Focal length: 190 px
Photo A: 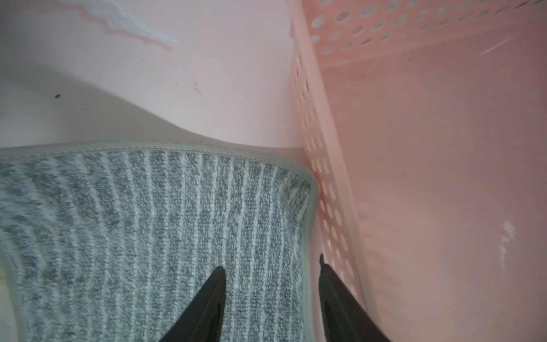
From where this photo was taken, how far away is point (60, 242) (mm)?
144 millimeters
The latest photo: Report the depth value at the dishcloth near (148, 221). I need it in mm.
149 millimeters
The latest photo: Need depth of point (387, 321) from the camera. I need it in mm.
166 millimeters
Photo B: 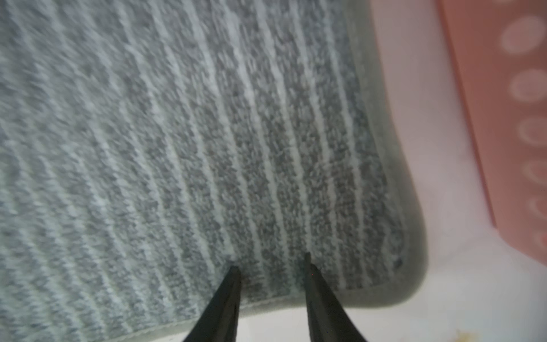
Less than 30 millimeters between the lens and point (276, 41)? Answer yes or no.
no
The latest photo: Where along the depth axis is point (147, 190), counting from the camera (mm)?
87 millimeters
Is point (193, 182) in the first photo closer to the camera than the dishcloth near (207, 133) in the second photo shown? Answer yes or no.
no
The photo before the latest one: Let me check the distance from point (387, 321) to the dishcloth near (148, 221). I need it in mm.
216 millimeters
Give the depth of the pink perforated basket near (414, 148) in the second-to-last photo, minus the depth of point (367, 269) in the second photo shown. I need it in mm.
64 millimeters
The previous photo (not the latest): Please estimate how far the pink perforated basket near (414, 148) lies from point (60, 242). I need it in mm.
290 millimeters
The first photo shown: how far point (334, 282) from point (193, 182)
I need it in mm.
120 millimeters
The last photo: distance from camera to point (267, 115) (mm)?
85 millimeters
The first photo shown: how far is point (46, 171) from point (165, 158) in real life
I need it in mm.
84 millimeters
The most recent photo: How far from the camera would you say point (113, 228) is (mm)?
89 millimeters
